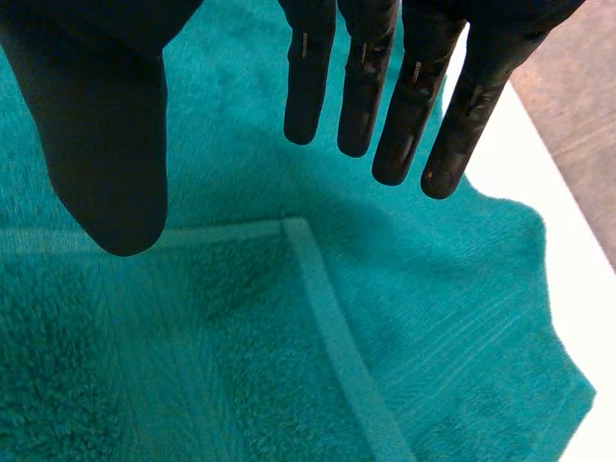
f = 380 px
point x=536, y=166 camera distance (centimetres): 51.2
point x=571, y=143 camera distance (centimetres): 53.6
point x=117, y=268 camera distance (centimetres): 14.2
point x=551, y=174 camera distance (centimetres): 52.5
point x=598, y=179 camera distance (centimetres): 51.0
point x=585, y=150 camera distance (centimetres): 52.2
